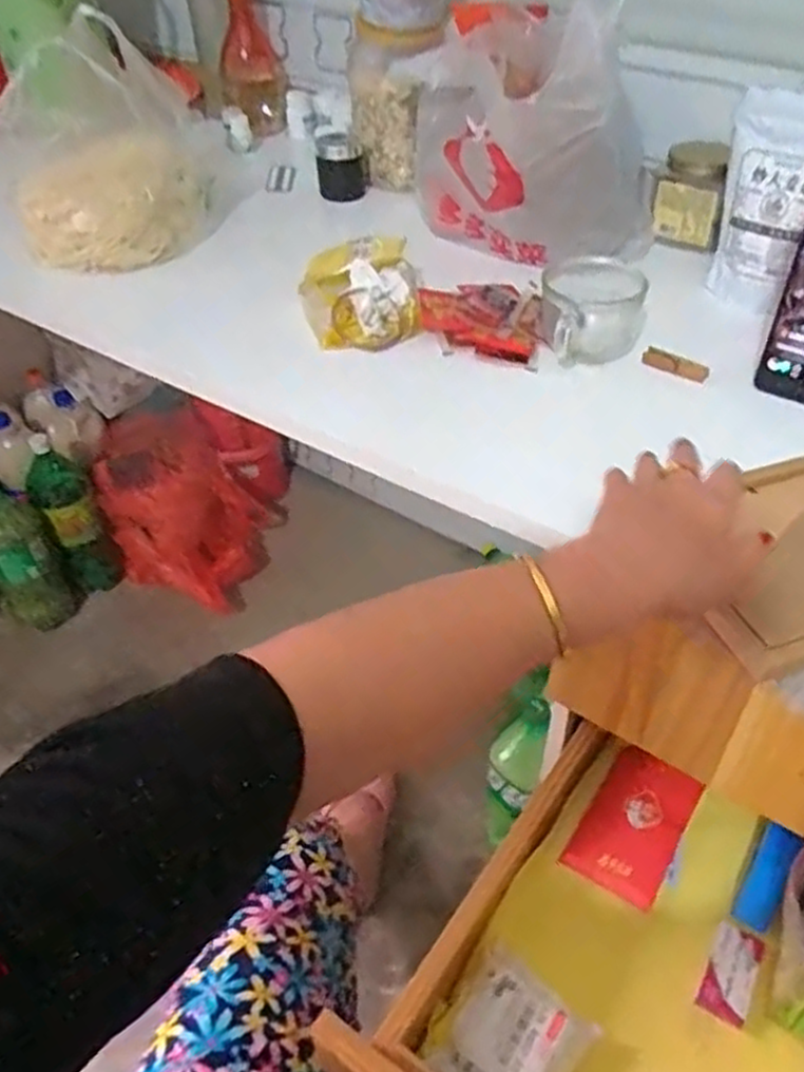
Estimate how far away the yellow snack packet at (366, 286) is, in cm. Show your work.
Edge pixels: (298, 287), (419, 287)
Actual size ≈ 11.8 cm
Apparent size = 419 − 298 = 121 px
Focal length ≈ 780 px
Distance = focal length × actual size / apparent size = 780 × 11.8 / 121 = 76.1 cm
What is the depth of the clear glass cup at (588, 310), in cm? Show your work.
Edge pixels: (594, 256), (594, 364)
Actual size ≈ 9.8 cm
Apparent size = 364 − 256 = 108 px
Distance = focal length × actual size / apparent size = 780 × 9.8 / 108 = 70.8 cm
